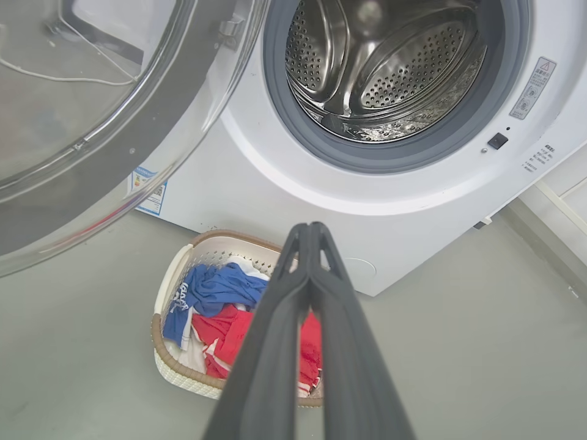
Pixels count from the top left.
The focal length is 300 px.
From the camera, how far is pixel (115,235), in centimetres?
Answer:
60.2 cm.
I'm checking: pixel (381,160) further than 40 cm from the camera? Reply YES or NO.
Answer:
YES
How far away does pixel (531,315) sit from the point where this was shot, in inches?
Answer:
Maybe 41.0 in.
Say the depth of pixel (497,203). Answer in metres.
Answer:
The camera is 0.483 m from pixel (497,203).
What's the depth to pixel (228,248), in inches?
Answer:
The camera is 21.5 in from pixel (228,248).
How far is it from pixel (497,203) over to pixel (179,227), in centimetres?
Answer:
Around 62.3 cm.
